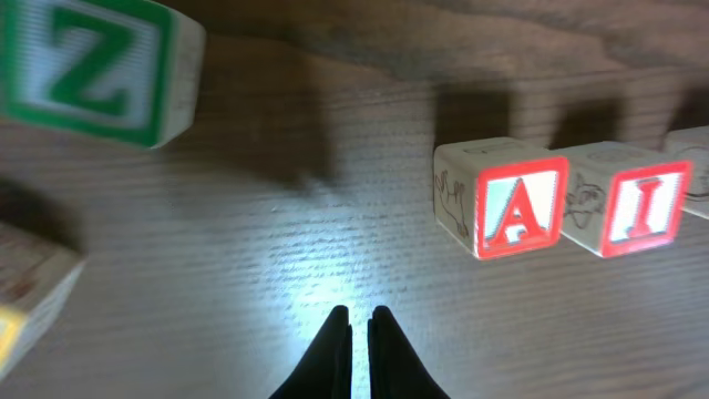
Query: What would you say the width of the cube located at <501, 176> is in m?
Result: 0.040
